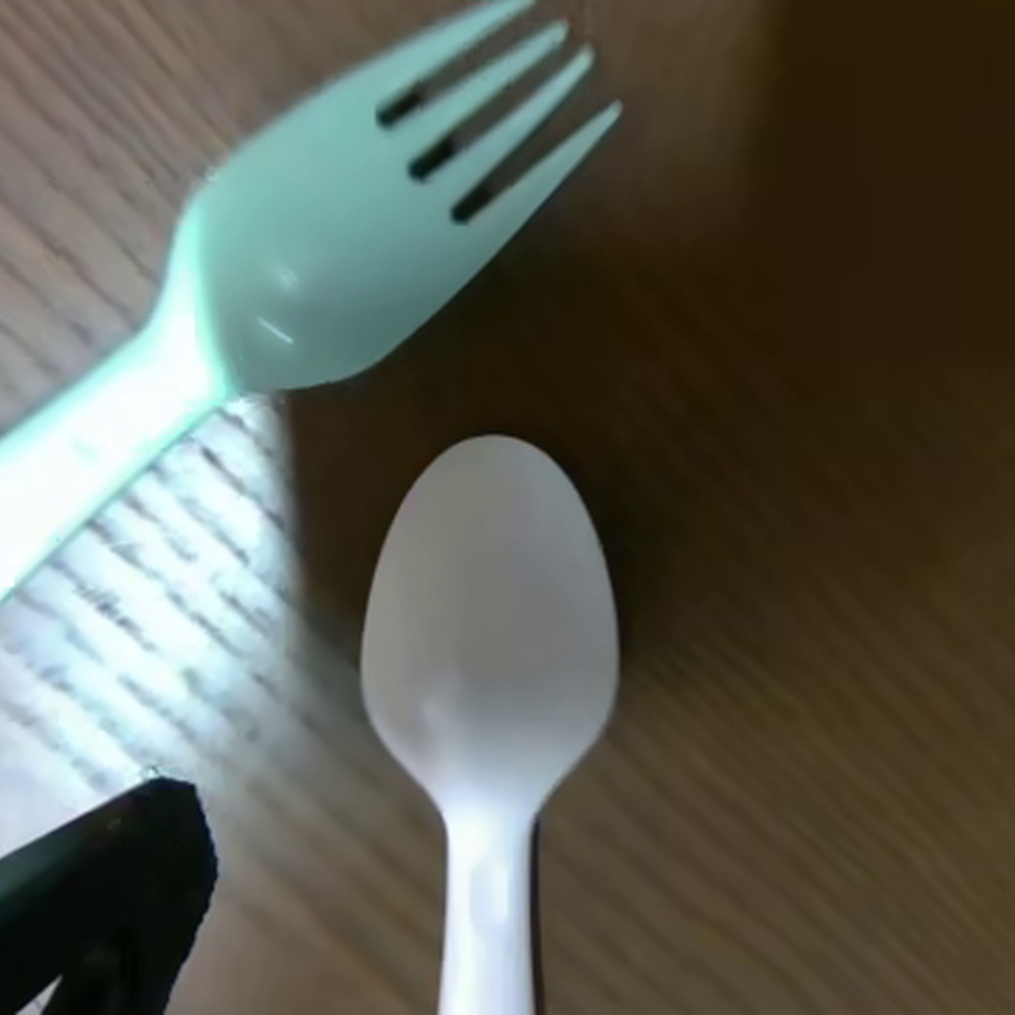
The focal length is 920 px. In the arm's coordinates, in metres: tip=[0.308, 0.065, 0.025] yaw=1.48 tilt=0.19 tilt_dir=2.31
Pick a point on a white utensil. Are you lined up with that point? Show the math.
White utensil: at (491, 632)
Going straight down, the gripper lands at: (567, 667)
Gap right in the picture ≈ -0.010 m
Gap up in the picture ≈ 0.006 m
Picture right, in the arm's axes = (cos(yaw), sin(yaw)) = (cos(1.48), sin(1.48)) = (0.091, 0.996)
Picture up, in the arm's axes = (-sin(yaw), cos(yaw)) = (-0.996, 0.091)
Move = gap right × picture right + gap up × picture up = -0.010 × (0.091, 0.996) + 0.006 × (-0.996, 0.091) = (-0.007, -0.009) m
Target = tip + move = (0.308, 0.065) + (-0.007, -0.009) = (0.301, 0.056) m
Distance to move = √((-0.007)² + (-0.009)²) = 0.011 m
Lined up (within 0.02 m)? 0.011 < 0.02, so yes
